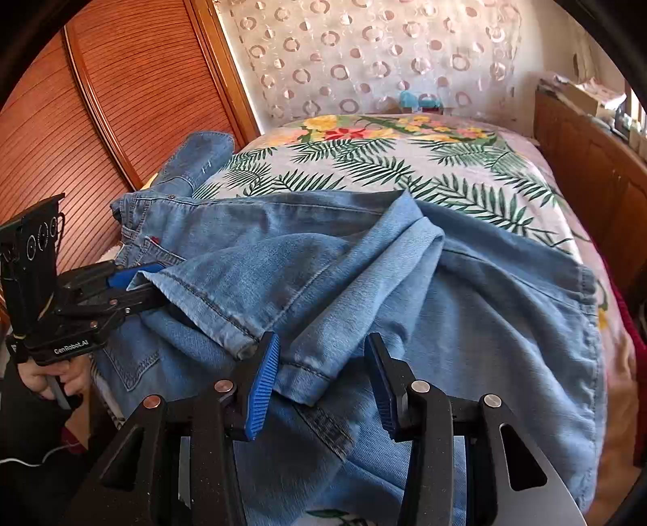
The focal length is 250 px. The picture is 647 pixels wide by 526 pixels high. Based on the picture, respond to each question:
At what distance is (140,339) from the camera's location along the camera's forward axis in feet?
0.434

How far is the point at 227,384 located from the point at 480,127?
1.409m

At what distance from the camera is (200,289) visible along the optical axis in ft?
0.437

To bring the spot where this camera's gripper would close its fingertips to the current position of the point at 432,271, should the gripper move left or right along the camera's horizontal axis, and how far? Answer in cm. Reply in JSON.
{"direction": "right", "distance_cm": 6.2}

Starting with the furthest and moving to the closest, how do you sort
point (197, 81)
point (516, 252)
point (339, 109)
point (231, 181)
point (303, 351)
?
point (339, 109) > point (197, 81) > point (231, 181) > point (516, 252) > point (303, 351)

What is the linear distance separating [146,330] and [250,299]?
8.5cm

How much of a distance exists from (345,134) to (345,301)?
113.3 cm

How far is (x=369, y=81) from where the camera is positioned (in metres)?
1.462

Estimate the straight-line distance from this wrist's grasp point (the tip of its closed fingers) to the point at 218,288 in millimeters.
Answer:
66

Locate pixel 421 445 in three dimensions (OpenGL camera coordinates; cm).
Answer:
(2.5, -4.3, -4.9)

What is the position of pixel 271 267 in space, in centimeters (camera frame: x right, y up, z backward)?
(-2.8, 0.5, -13.7)

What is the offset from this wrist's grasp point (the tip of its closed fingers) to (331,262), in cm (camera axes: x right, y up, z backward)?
(0.4, 4.3, 0.0)

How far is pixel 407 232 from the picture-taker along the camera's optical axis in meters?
0.138

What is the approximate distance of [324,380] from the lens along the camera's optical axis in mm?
100

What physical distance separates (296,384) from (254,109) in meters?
2.459

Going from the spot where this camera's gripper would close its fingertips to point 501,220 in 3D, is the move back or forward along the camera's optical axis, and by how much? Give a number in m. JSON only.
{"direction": "forward", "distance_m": 0.044}

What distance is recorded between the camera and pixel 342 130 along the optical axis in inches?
41.41

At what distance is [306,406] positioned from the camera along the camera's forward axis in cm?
10.0

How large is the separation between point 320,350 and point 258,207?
0.470 ft

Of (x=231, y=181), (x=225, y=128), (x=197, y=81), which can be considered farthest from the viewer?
(x=225, y=128)

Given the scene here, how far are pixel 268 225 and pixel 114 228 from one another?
85.7 cm

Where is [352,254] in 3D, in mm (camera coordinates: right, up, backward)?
(16, 11, -129)

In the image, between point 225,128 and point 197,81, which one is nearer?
point 197,81

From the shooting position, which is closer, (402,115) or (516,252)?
(516,252)

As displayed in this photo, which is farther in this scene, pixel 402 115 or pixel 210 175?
pixel 402 115

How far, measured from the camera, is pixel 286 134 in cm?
112.5

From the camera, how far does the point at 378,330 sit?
11.5cm
